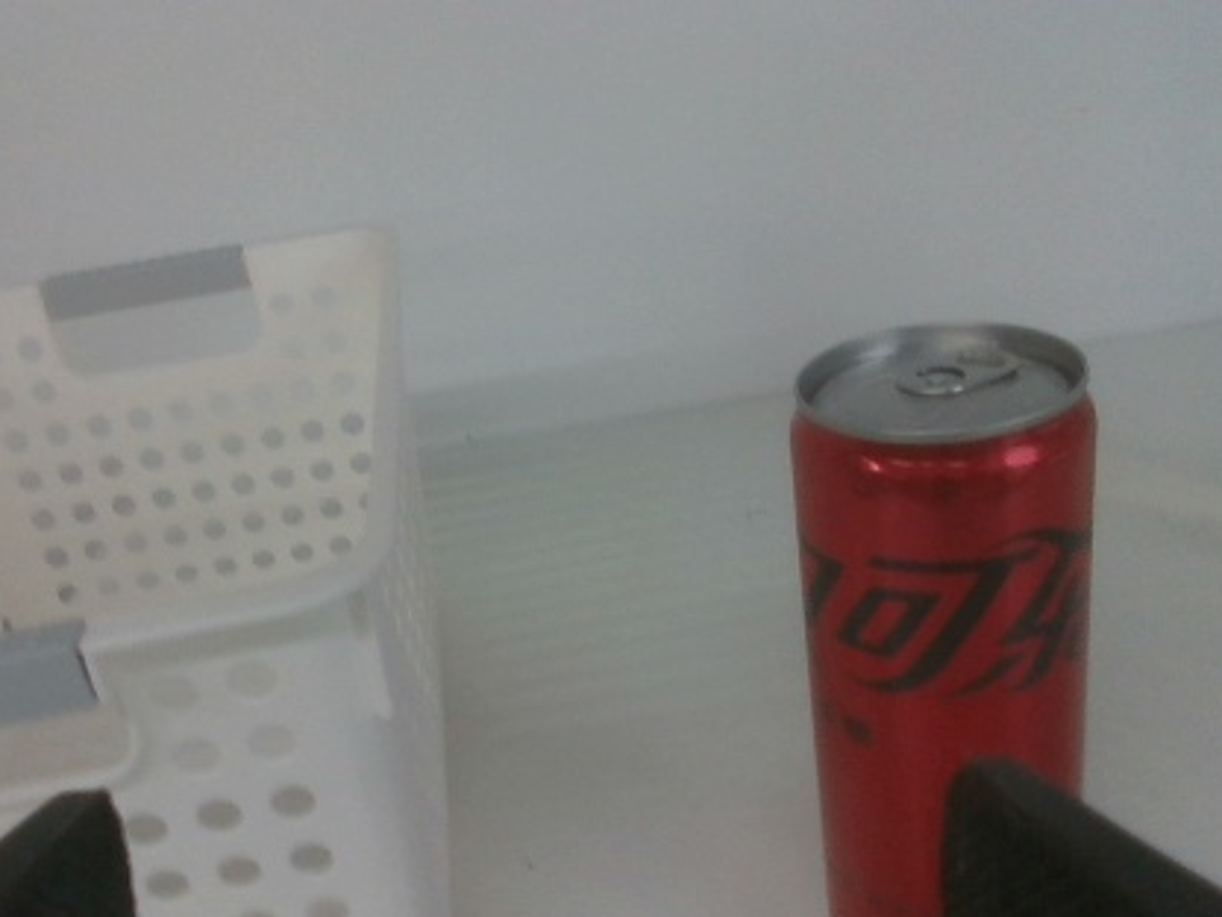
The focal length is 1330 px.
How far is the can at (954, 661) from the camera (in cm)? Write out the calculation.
Real size ≈ 5.4 cm
Edges: (809, 661), (1085, 661)
Size in the image = 1085 - 809 = 276 px
Depth = focal length · real size / size in the image = 1330 · 5.4 / 276 = 26.0 cm
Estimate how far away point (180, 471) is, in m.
0.497
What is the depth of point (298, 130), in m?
0.580
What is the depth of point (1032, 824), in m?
0.102
